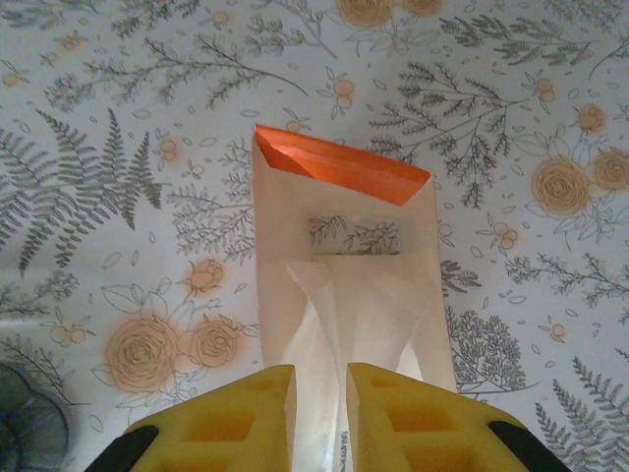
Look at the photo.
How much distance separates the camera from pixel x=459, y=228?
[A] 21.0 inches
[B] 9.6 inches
B
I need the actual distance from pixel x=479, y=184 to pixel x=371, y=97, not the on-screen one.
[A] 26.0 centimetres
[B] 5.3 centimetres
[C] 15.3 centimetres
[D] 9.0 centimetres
D
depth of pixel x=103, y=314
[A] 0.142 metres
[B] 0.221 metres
B
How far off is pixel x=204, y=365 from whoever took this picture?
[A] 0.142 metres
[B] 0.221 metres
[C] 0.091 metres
B
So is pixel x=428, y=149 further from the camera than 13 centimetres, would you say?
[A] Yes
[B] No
A
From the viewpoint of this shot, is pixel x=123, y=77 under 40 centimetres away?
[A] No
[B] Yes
B
